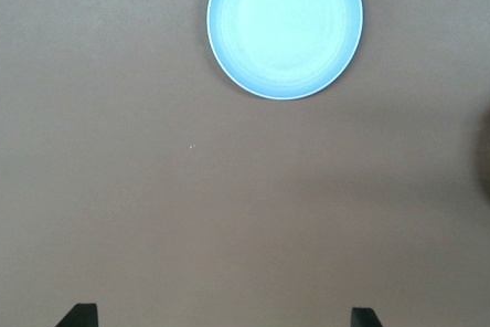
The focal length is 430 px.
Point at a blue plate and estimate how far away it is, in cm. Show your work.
Location: (286, 10)
Opposite edges: (208, 18), (362, 18)
Span in pixels = 362 - 208 = 154 px
True span ≈ 19.7 cm
Depth = focal length × true span / span in pixels = 430 × 19.7 / 154 = 55.0 cm
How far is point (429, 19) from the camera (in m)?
0.56
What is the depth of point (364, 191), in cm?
63.2
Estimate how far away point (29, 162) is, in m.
0.63
